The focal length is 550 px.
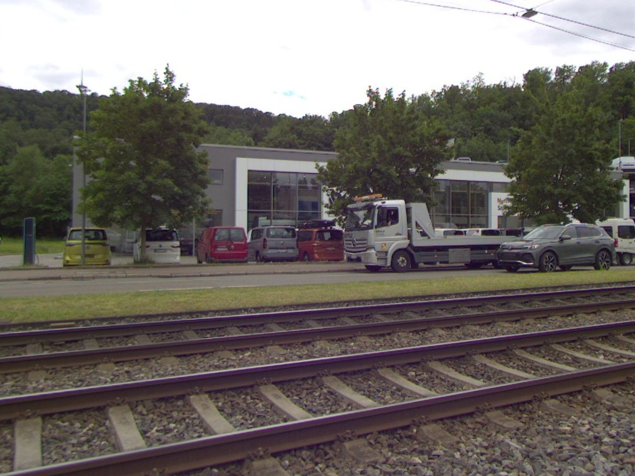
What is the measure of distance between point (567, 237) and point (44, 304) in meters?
16.5

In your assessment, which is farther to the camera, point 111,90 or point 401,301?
point 111,90

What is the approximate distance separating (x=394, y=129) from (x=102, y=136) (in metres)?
12.6

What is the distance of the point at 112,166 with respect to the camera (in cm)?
2047

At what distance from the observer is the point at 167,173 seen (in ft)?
64.9

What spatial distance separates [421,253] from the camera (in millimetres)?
20028

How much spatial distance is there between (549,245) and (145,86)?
15892 millimetres

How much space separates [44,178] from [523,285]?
7584 cm

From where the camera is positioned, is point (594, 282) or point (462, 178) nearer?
point (594, 282)

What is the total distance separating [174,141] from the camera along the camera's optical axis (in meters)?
21.1

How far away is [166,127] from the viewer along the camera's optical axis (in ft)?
67.3

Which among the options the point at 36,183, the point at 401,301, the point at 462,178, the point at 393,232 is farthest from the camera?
the point at 36,183

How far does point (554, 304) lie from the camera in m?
9.59

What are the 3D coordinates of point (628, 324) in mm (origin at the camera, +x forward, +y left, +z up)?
(7848, -4434, -1181)

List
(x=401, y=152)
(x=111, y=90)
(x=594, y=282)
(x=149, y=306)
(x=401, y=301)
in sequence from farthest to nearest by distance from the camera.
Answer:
(x=401, y=152) > (x=111, y=90) > (x=594, y=282) > (x=401, y=301) > (x=149, y=306)

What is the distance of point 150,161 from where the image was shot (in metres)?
20.3

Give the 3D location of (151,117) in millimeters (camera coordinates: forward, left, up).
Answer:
(19925, 6084, 4269)

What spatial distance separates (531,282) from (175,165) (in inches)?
542

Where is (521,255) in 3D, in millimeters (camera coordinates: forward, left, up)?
(19310, -7198, -580)

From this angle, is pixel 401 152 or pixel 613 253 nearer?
pixel 613 253

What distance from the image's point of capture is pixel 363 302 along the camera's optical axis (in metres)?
9.51

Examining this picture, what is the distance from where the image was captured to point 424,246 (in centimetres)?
2014

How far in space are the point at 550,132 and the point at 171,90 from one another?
19625 mm
